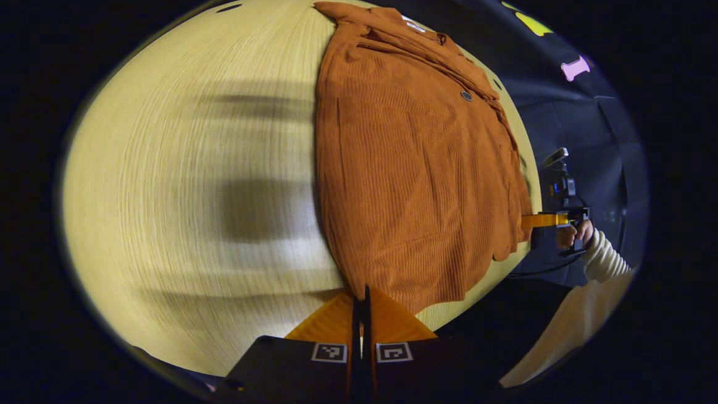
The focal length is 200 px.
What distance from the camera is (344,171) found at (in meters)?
0.142

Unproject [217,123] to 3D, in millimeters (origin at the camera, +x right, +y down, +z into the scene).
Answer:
(-106, -68, 109)

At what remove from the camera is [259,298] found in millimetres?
110

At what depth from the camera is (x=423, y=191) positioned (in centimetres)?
17.6

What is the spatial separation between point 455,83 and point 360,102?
0.228 meters

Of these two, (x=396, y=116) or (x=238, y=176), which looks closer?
(x=238, y=176)

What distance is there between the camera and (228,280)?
0.336 ft

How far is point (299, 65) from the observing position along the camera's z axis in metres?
0.144

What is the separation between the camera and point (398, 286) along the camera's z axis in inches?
6.10

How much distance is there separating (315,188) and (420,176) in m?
0.096

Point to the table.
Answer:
(174, 188)

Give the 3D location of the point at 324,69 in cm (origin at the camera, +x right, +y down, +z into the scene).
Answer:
(-3.3, -14.3, 14.6)

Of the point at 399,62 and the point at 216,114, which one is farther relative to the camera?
the point at 399,62

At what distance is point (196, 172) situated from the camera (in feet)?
0.325

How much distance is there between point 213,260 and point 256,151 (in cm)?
9.1

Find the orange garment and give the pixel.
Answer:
[415,169]

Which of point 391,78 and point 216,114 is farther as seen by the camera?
point 391,78

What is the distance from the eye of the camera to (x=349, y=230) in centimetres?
13.7

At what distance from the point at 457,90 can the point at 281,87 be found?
26.8 centimetres
